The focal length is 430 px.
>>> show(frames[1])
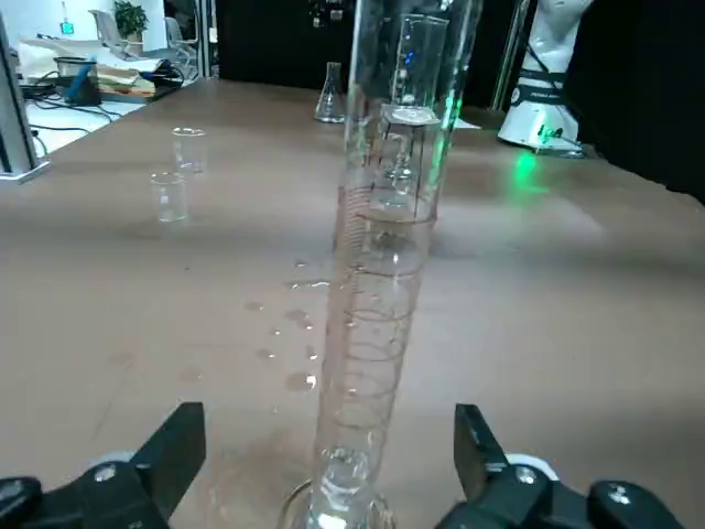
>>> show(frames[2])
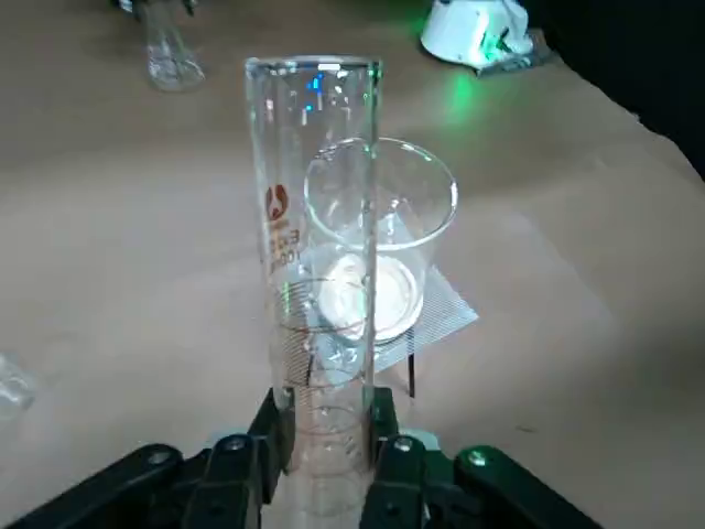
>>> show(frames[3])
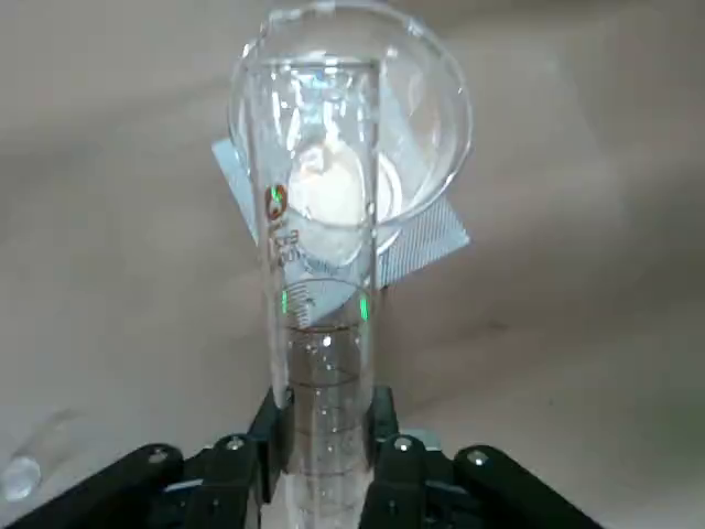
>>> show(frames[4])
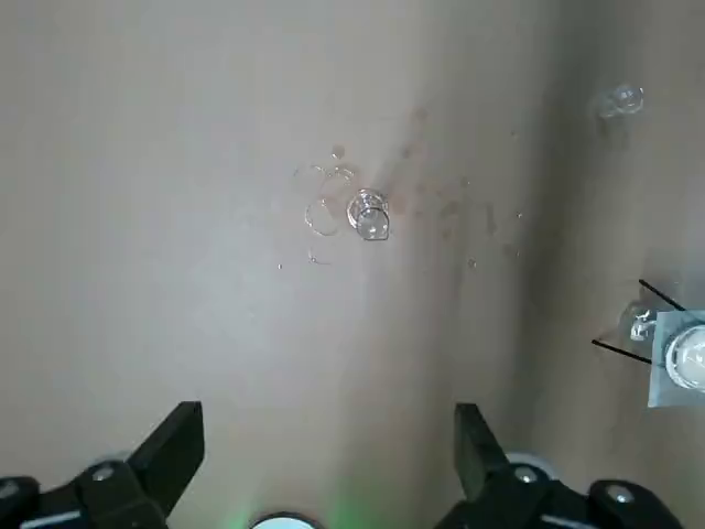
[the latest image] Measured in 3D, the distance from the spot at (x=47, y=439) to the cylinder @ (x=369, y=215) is 0.622m.
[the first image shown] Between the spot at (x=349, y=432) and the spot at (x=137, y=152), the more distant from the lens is the spot at (x=137, y=152).
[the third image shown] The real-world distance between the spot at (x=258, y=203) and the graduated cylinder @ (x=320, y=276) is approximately 0.022m.
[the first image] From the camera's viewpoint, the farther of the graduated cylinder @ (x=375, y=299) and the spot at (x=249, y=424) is the spot at (x=249, y=424).
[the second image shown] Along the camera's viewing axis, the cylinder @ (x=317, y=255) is 0.100m out.
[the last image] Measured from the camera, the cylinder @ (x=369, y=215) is 0.613m away.
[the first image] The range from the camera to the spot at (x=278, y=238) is 0.503m.
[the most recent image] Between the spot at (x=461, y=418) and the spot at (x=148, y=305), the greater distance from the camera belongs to the spot at (x=148, y=305).
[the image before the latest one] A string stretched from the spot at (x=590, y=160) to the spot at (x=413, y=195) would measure 0.272m.
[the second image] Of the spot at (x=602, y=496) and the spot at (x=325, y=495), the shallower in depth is the spot at (x=325, y=495).
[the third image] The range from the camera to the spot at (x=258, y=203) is 0.097m.
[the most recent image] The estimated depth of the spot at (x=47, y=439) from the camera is 0.677m.
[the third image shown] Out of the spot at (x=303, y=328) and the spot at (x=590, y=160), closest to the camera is the spot at (x=303, y=328).
